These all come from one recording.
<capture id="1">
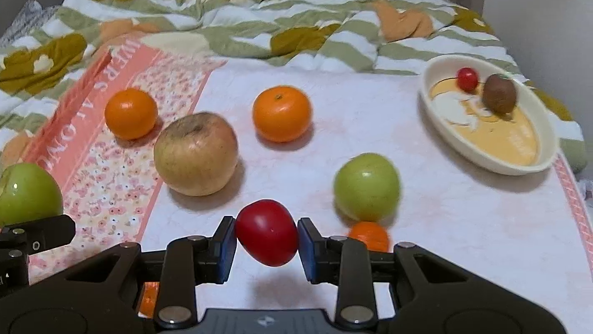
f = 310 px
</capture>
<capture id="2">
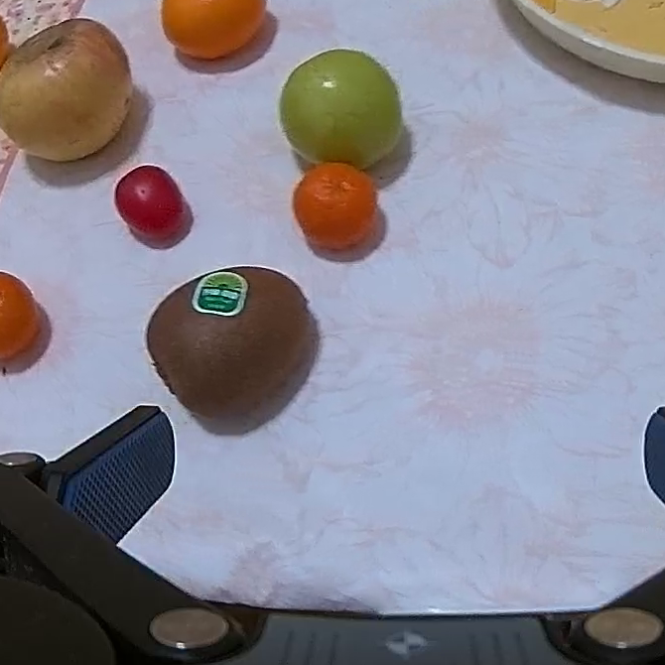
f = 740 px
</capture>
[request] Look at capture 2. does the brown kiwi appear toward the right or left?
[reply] Left
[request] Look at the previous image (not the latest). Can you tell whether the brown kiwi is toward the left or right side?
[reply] Right
